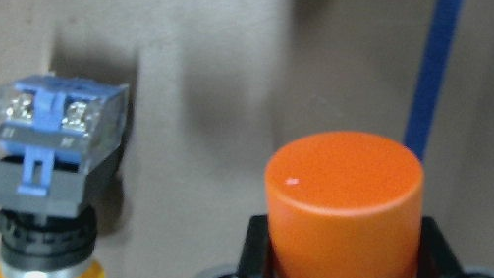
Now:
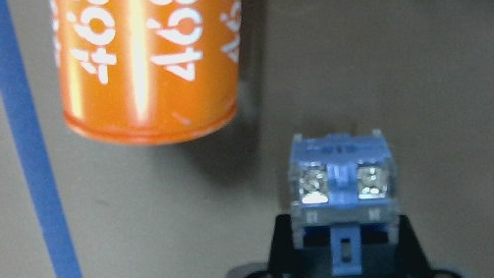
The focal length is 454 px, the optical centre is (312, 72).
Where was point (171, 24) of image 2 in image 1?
out of view
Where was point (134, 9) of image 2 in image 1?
out of view
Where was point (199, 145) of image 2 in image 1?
out of view
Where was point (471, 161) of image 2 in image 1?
[193, 127]
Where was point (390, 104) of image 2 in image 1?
[115, 59]
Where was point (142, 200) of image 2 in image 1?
out of view
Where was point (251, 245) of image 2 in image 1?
out of view
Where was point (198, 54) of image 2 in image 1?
out of view
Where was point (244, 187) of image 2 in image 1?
out of view
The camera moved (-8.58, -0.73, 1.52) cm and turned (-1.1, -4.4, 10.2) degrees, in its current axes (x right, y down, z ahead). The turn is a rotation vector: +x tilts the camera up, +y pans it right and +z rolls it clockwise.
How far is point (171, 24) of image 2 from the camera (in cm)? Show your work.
In image 1: out of view, so can't triangulate
Depth by eye: about 10.1 cm
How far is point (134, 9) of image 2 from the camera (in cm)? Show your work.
In image 1: out of view, so can't triangulate
Depth by eye: about 9.8 cm
